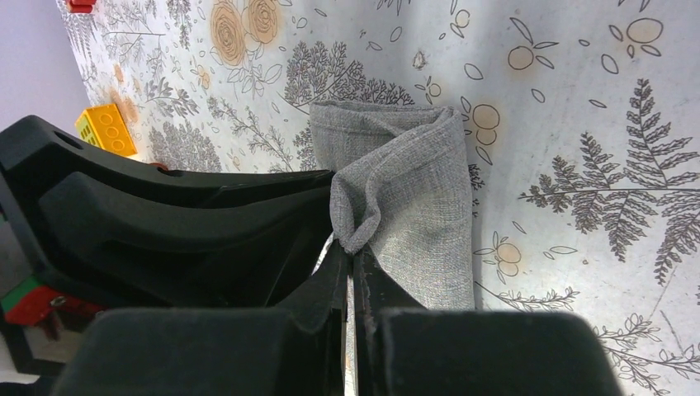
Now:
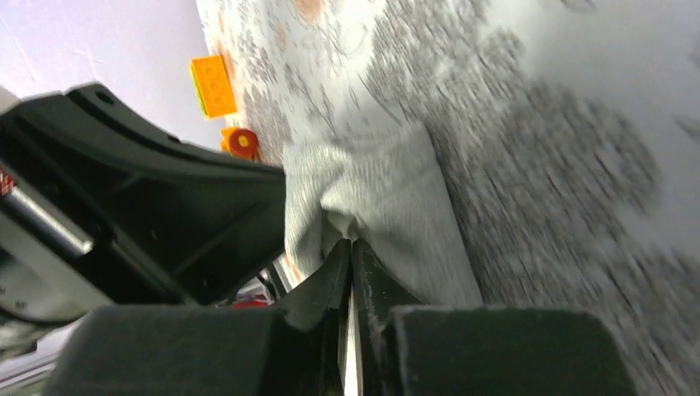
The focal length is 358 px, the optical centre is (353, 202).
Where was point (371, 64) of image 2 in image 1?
[286, 84]
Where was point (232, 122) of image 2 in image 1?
hidden
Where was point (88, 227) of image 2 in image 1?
moved
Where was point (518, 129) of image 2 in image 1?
[368, 101]
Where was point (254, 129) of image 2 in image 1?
[165, 162]
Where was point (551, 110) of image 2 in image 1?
[379, 90]
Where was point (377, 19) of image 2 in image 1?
[289, 60]
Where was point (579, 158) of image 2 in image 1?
[392, 106]
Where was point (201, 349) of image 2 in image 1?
on the gripper
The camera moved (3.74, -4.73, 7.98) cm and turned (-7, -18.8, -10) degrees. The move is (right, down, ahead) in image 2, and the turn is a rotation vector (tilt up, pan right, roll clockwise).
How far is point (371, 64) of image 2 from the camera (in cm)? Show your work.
In image 1: (286, 84)
Lens distortion: small
Without the rotation = (286, 84) rotated by (7, 18.8, 10) degrees = (431, 33)
Parallax in x = 431 - 371 = 60 px
Pixels from centre = 431 - 353 = 78 px
Depth = (focal length × move right - pixels from centre × move ahead) / parallax = (358 × 3.74 - 78 × 7.98) / 60 = (1338.92 - 622.44) / 60 = 716.48 / 60 = 11.9 cm
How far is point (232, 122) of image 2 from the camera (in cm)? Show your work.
In image 1: hidden, so can't triangulate
Estimated depth ≈ 47.5 cm
